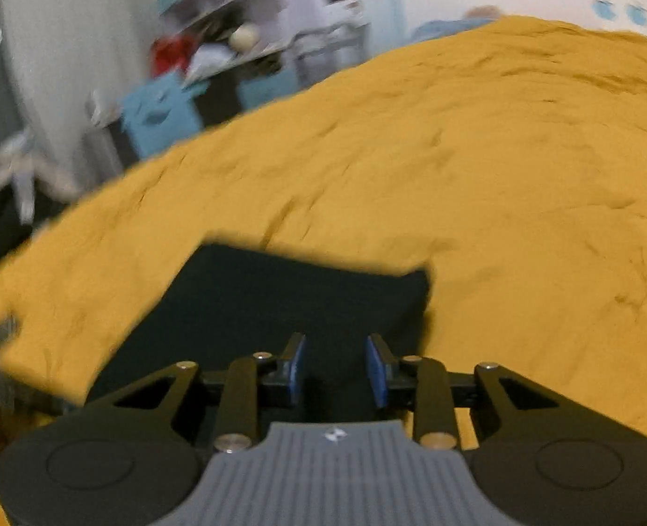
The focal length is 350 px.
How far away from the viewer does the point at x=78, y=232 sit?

19.4 in

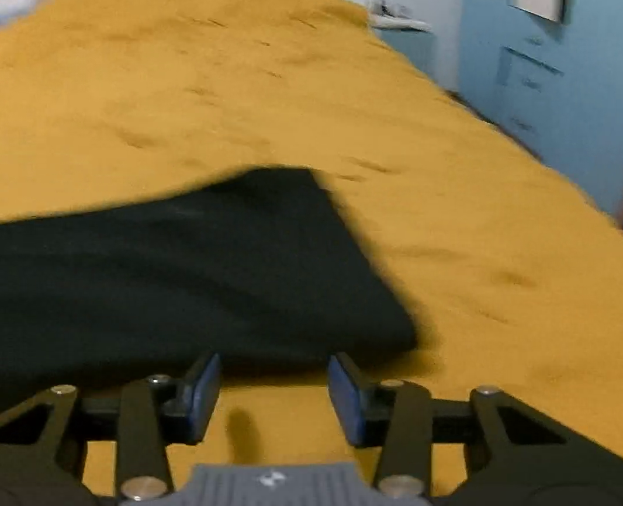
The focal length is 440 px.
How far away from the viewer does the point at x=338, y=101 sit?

19.2 in

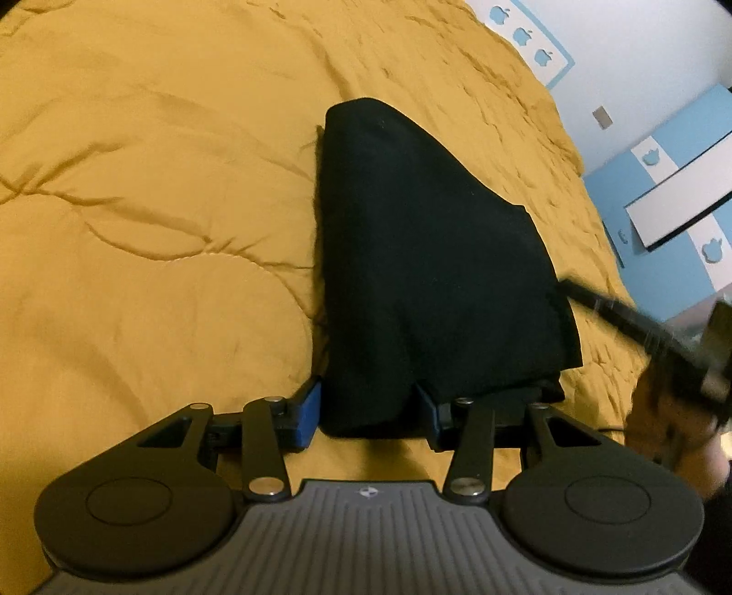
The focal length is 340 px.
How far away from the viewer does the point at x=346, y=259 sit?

5.7 in

